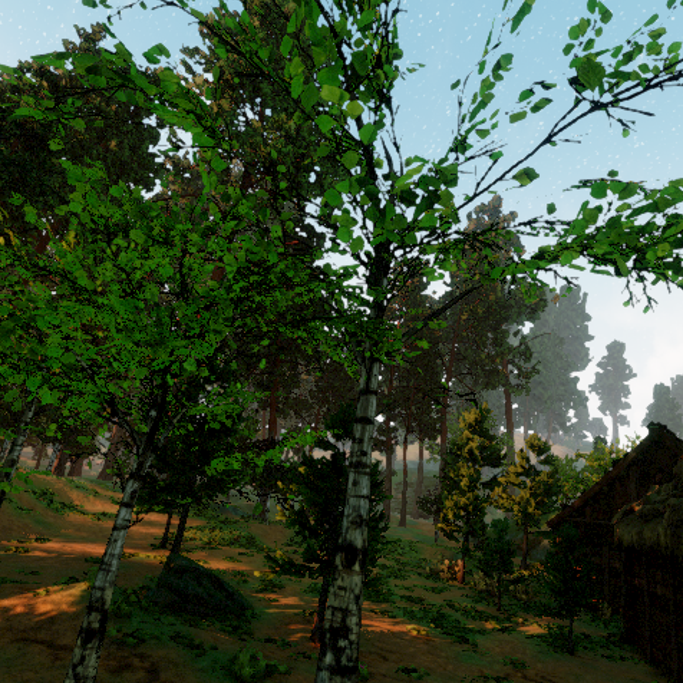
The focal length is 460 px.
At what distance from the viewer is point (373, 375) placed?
855 cm

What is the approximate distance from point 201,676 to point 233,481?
12095 millimetres

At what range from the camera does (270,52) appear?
8.59 metres

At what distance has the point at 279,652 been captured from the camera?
33.3ft

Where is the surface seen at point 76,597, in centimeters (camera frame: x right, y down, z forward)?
(-565, 551, 973)

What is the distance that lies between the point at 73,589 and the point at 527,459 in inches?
1091

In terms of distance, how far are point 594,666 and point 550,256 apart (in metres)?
12.0

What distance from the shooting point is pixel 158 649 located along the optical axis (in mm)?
8376

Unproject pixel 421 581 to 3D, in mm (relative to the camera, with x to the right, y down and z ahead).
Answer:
(4124, 12413, 22599)

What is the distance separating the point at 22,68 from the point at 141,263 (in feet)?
119

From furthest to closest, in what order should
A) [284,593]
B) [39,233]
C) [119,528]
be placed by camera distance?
[39,233] → [284,593] → [119,528]

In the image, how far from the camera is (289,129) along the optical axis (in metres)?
41.1

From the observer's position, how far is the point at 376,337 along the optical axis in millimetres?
7543

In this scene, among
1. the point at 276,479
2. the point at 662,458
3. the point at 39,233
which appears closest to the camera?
the point at 662,458

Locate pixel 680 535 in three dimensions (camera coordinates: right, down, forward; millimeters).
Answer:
(8309, 4767, 10513)

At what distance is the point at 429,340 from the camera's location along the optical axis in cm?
6047

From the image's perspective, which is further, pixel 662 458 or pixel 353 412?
pixel 662 458

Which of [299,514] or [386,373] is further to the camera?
[386,373]

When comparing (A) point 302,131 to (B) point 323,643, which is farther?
(A) point 302,131

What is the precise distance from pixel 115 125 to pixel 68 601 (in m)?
40.7

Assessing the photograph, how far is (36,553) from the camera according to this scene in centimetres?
1739

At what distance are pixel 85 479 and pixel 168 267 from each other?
50681 millimetres

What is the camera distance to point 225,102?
42793mm
